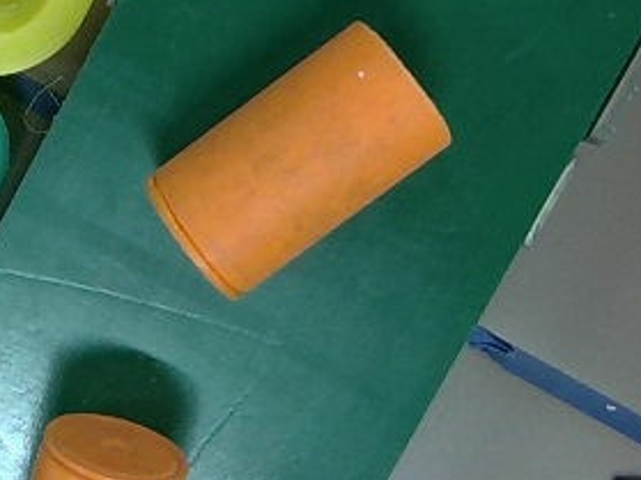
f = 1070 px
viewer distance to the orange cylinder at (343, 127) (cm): 30.8
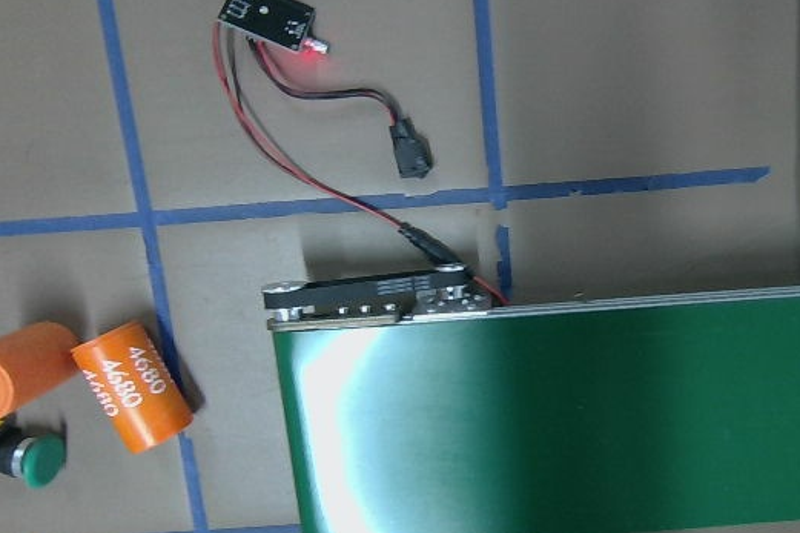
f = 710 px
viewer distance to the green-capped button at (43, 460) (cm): 49.8
